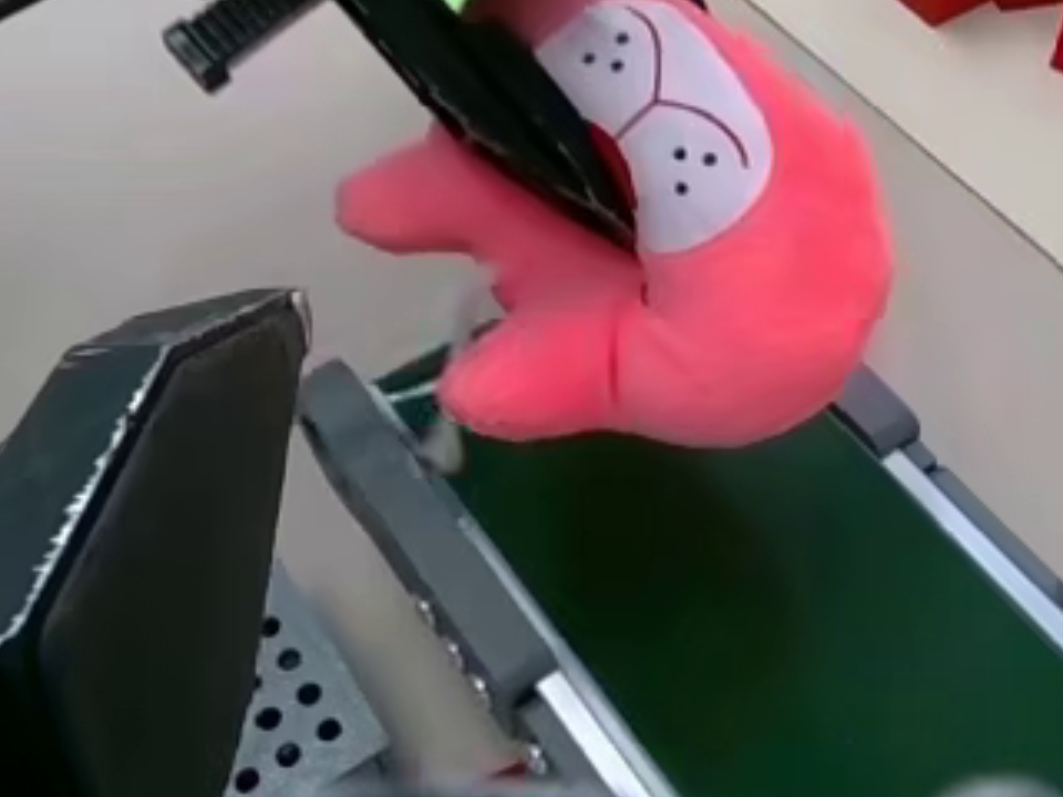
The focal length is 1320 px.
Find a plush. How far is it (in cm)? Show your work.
Pixel: (709, 333)
Edges: (488, 434), (760, 48)
Size in the image = sqrt((760 - 488)^2 + (434 - 48)^2) = 472 px
Actual size: about 8.6 cm
Depth = focal length * actual size / size in the image = 1320 * 8.6 / 472 = 24.1 cm
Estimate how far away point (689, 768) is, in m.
0.244
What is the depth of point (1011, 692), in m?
0.254
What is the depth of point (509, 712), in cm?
25.7
